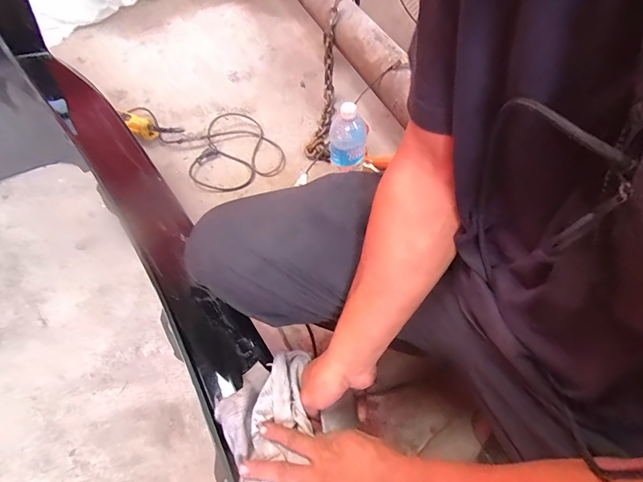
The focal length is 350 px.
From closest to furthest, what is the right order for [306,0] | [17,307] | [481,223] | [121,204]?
[481,223], [121,204], [17,307], [306,0]

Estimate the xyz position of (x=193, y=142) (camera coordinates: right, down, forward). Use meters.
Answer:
(-0.375, -0.288, 1.034)

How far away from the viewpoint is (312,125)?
104.7 cm

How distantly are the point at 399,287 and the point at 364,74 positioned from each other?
657 mm

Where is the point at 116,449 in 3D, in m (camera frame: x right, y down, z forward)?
(-0.360, 0.367, 0.619)

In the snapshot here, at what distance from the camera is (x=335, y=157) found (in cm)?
76.2

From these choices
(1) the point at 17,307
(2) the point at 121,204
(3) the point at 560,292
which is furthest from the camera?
(1) the point at 17,307

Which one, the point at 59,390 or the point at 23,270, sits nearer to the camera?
the point at 59,390

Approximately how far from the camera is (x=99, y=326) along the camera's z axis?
2.420ft

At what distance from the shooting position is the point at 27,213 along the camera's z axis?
91.7 centimetres

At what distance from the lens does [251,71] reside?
126.5cm

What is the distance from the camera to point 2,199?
95.7 cm

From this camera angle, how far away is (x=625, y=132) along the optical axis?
0.603 ft

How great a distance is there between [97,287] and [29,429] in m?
0.29

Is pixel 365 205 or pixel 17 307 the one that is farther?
pixel 17 307

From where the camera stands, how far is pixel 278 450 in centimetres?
41.4

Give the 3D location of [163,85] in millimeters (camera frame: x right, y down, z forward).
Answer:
(-533, -528, 1194)

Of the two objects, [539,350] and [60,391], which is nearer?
[539,350]

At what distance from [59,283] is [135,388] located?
34.1cm

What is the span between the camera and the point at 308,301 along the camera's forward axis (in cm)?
42.1

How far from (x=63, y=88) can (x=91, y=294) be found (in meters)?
0.45

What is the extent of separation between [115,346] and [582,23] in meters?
0.83

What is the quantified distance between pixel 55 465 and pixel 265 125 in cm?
90.6
